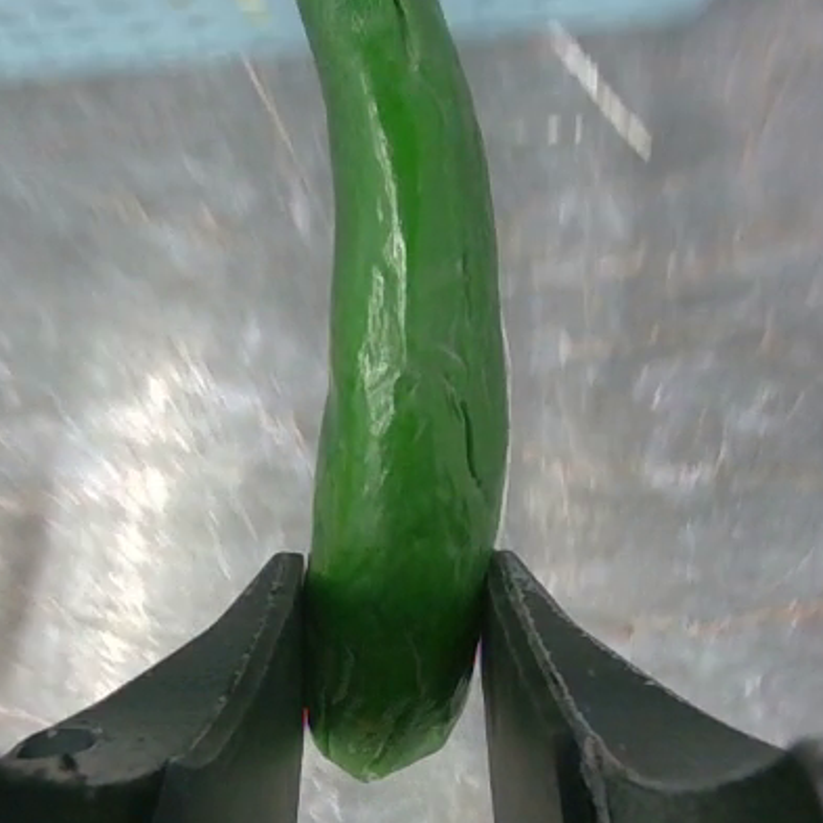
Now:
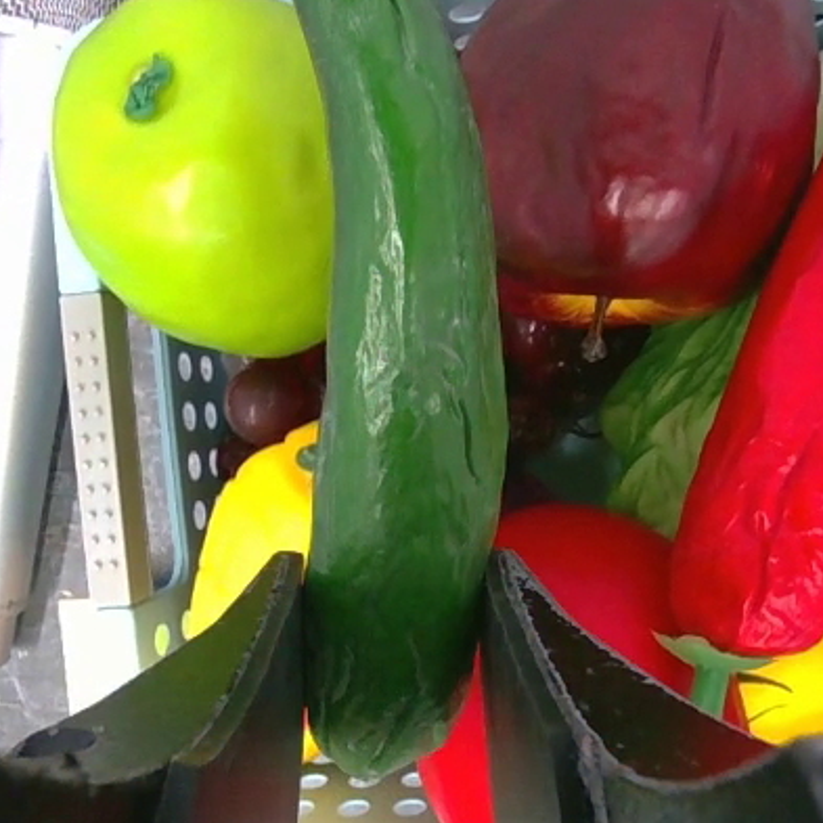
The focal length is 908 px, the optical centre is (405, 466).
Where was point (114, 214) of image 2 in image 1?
out of view
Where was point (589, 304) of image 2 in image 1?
out of view
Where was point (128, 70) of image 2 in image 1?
out of view
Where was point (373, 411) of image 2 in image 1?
moved
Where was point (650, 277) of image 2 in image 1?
out of view
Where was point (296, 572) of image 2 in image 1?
on the gripper
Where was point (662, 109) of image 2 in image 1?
out of view
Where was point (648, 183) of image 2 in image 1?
out of view
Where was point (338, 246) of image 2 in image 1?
moved
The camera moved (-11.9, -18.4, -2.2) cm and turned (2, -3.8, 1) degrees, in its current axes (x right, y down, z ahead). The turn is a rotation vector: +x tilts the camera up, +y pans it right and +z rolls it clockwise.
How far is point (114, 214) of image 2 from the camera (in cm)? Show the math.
Match in image 1: out of view, so can't triangulate
Depth by eye ≈ 18.2 cm
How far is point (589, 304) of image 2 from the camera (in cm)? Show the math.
Match in image 1: out of view, so can't triangulate
Depth by eye ≈ 18.4 cm
